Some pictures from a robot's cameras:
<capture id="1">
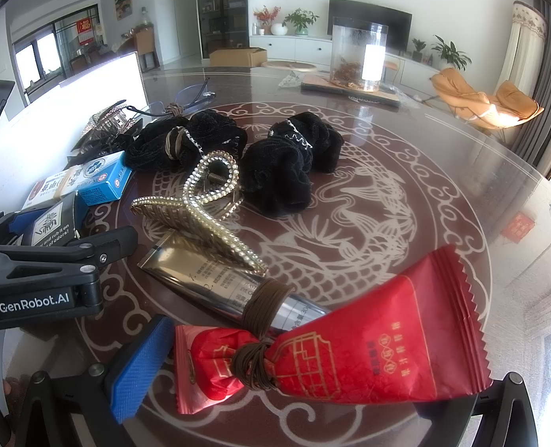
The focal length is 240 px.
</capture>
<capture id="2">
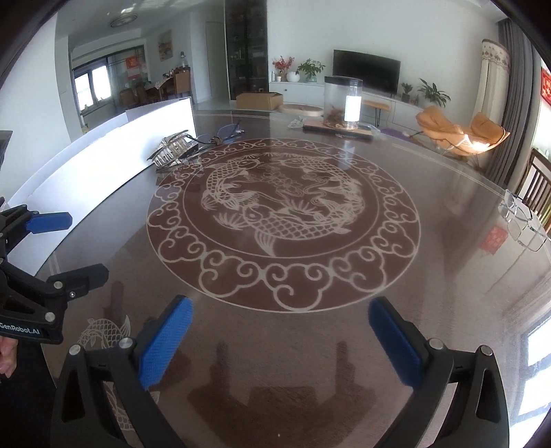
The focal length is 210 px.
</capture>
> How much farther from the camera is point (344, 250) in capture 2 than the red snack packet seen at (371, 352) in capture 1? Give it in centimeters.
13.7 centimetres
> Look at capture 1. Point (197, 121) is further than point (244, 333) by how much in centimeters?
7.6 centimetres
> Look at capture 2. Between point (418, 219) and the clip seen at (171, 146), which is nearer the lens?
point (418, 219)
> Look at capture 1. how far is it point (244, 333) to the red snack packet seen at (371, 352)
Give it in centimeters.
5.3 centimetres
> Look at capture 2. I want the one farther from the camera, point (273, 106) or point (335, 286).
point (273, 106)
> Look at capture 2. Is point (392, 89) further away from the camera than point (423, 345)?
yep
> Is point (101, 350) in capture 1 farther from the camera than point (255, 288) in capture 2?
nope
